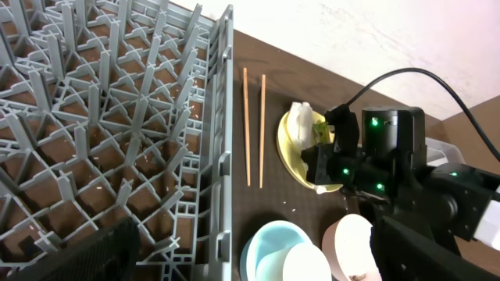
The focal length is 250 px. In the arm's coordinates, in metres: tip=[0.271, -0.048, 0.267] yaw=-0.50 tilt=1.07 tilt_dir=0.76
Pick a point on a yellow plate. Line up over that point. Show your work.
Yellow plate: at (292, 161)
Spot straight below the gripper: (139, 269)
Gap right in the picture ≈ 0.232 m
Gap up in the picture ≈ 0.194 m
Picture right, in the arm's axes = (cos(yaw), sin(yaw)) = (cos(-0.50), sin(-0.50)) = (0.878, -0.479)
Picture up, in the arm's axes = (-sin(yaw), cos(yaw)) = (0.479, 0.878)
Move = gap right × picture right + gap up × picture up = 0.232 × (0.878, -0.479) + 0.194 × (0.479, 0.878) = (0.297, 0.059) m
New position = tip + move = (0.271, -0.048) + (0.297, 0.059) = (0.568, 0.011) m
Distance to move = √(0.297² + 0.059²) = 0.303 m
Lined up before the move (within 0.02 m)? 0.303 ≥ 0.02, so no
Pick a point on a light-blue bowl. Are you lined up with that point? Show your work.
Light-blue bowl: at (280, 234)
Spot straight below the gripper: (139, 269)
Gap right in the picture ≈ 0.185 m
Gap up in the picture ≈ 0.054 m
Picture right, in the arm's axes = (cos(yaw), sin(yaw)) = (cos(-0.50), sin(-0.50)) = (0.878, -0.479)
Picture up, in the arm's axes = (-sin(yaw), cos(yaw)) = (0.479, 0.878)
Move = gap right × picture right + gap up × picture up = 0.185 × (0.878, -0.479) + 0.054 × (0.479, 0.878) = (0.188, -0.041) m
New position = tip + move = (0.271, -0.048) + (0.188, -0.041) = (0.459, -0.089) m
Distance to move = √(0.188² + (-0.041)²) = 0.192 m
Lined up (within 0.02 m)? 0.192 ≥ 0.02, so no
